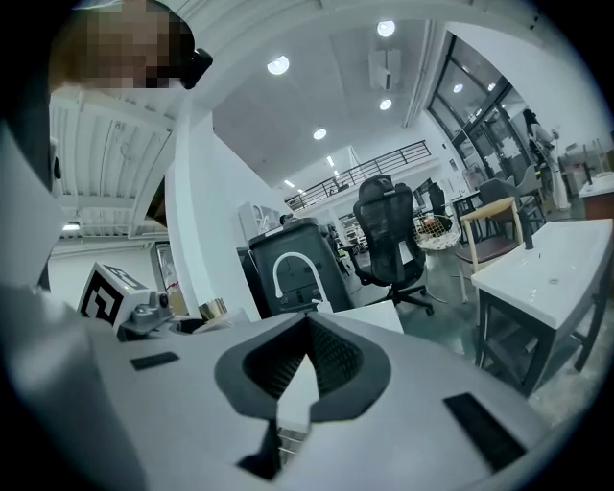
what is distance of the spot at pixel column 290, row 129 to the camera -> 4.57 meters
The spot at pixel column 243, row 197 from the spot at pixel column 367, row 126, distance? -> 5.77 meters
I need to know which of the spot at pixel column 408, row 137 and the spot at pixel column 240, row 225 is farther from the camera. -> the spot at pixel column 408, row 137
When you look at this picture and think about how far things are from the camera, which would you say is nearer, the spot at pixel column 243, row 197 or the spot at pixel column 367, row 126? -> the spot at pixel column 243, row 197
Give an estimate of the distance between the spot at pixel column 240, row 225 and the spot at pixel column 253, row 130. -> 4.37 meters
